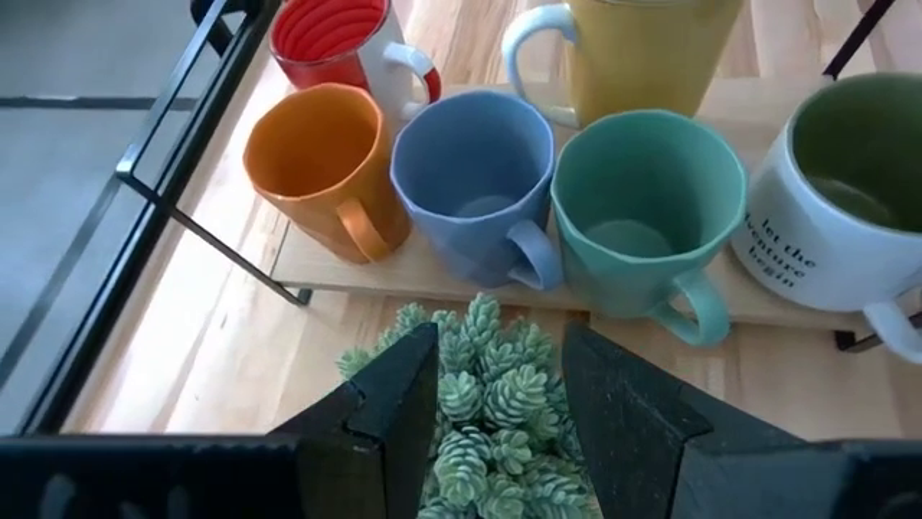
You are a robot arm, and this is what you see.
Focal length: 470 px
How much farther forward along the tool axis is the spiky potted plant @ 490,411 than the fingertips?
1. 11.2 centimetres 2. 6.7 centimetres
2.
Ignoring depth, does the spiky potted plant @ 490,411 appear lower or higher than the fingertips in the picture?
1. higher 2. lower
2.
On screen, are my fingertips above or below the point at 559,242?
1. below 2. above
1.
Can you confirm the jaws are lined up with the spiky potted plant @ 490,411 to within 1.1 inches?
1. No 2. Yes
1.
